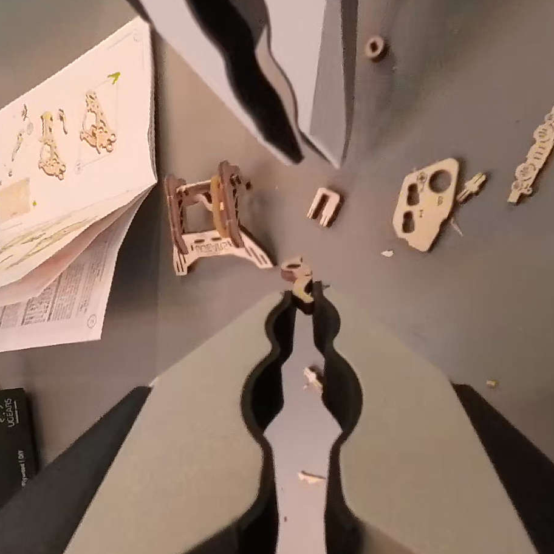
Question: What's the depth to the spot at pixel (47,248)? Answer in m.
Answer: 0.245 m

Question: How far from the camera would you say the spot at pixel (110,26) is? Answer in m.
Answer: 0.301 m

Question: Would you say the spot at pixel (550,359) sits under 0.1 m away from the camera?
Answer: no

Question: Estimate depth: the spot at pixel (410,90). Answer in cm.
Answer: 18.9 cm

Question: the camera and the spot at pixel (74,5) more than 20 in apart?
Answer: no

